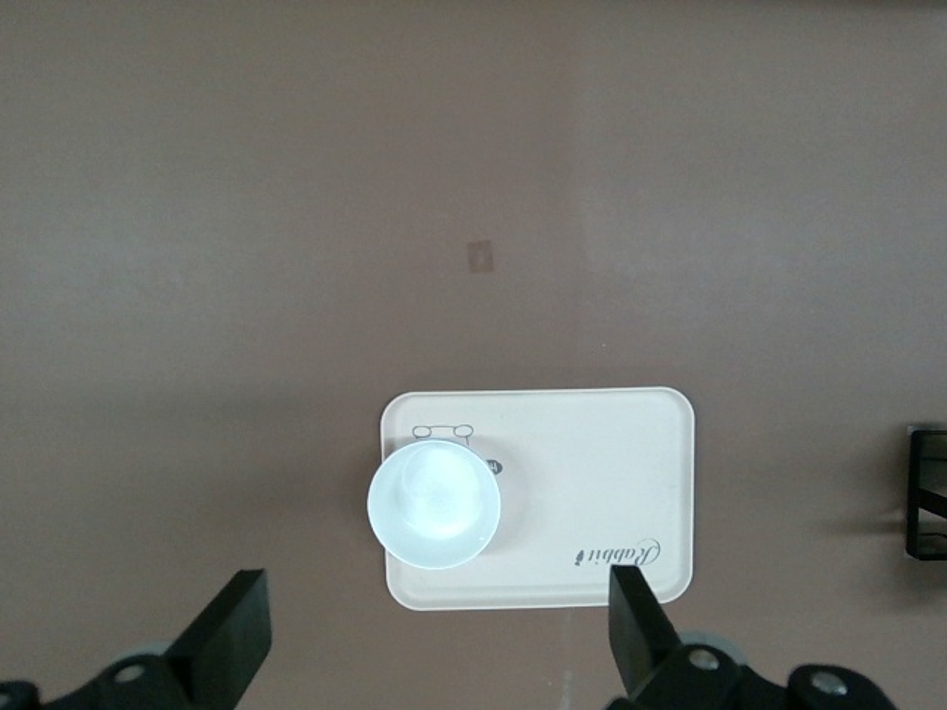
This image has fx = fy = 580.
Operator: how far apart the tray near [592, 474] and the bowl near [432, 505]
Answer in centimetres. Reply in plain English.
Robot: Close to 16.1 cm.
Operator: For my lab report, what is the width of the bowl (centimetres)? Reply in plain English.
Robot: Looks like 12.0 cm.
Operator: From where this photo was taken, how far away is the bowl (centimetres)? Reply in plain English.
Robot: It's 55.6 cm away.
Operator: From where this photo was taken, how far away is the tray (centimetres)? Reply in plain English.
Robot: Close to 57.0 cm.
